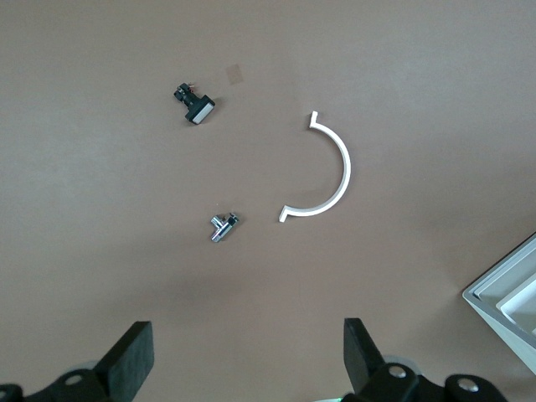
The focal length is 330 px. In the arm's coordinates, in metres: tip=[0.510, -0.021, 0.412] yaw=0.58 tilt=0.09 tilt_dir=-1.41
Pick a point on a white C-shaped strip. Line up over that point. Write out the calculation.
White C-shaped strip: pixel (293, 211)
Where the gripper would land: (273, 199)
Gap right in the image ≈ 0.035 m
Gap up in the image ≈ -0.019 m
Image right, in the arm's axes = (cos(yaw), sin(yaw)) = (cos(0.58), sin(0.58)) = (0.836, 0.548)
Image up, in the arm's axes = (-sin(yaw), cos(yaw)) = (-0.548, 0.836)
Move = gap right × image right + gap up × image up = 0.035 × (0.836, 0.548) + (-0.019) × (-0.548, 0.836) = (0.040, 0.003) m
Goal = tip + move = (0.510, -0.021) + (0.040, 0.003) = (0.550, -0.018) m
Length of the move = √(0.040² + 0.003²) = 0.040 m
Already lined up (within 0.02 m)? 0.040 ≥ 0.02, so no
